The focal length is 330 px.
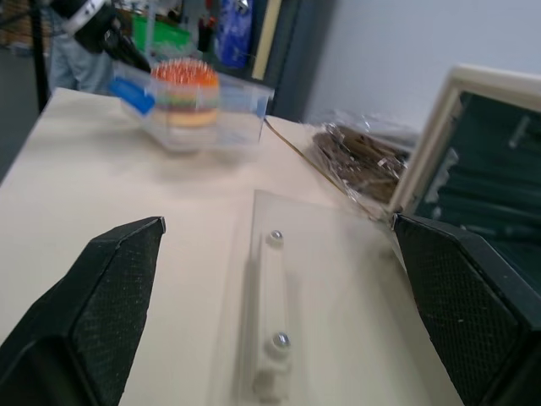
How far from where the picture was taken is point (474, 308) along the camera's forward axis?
66 mm

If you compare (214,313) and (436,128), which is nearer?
(214,313)

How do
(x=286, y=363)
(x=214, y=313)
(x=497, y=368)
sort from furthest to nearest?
1. (x=214, y=313)
2. (x=286, y=363)
3. (x=497, y=368)

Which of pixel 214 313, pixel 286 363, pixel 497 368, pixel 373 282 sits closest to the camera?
pixel 497 368

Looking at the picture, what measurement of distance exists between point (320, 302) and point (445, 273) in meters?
0.19

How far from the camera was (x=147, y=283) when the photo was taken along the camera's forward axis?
3.46 inches

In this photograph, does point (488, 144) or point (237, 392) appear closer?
point (237, 392)

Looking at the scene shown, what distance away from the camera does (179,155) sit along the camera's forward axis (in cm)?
46.0

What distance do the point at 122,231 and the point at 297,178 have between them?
411mm

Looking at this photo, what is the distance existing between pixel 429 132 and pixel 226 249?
0.22 meters

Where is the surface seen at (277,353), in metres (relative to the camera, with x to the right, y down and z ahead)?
(0.006, 0.084, 0.185)

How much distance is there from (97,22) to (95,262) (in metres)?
0.42

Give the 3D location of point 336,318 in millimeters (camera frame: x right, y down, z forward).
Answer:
(52, 86, 246)

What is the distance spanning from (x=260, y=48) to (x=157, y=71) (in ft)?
2.74

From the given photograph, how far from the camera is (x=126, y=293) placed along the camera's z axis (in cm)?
7.4

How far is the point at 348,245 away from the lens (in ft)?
1.13

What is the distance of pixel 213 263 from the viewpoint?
0.28 metres

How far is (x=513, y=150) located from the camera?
0.30 metres

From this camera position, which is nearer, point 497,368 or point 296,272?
point 497,368

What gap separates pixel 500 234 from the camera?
345 mm

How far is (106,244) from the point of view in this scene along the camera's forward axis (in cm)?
7.3

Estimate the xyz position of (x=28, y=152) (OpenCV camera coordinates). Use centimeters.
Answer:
(-26.2, -5.4, 36.4)

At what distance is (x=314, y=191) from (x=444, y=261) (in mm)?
378
